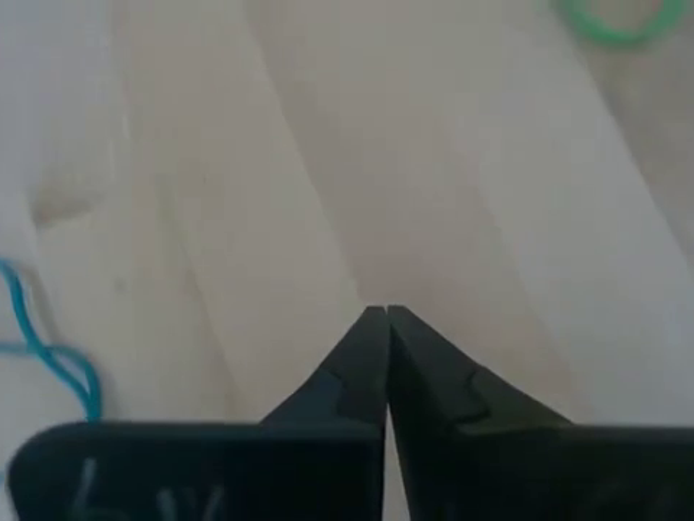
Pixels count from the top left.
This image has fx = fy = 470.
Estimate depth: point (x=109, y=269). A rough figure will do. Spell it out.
six inches
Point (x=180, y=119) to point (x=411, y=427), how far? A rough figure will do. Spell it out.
five inches
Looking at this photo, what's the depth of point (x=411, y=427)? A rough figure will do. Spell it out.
three inches
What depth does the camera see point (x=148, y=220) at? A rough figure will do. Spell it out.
six inches
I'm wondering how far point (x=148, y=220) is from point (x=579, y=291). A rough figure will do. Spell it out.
five inches
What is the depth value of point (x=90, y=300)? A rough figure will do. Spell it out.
six inches
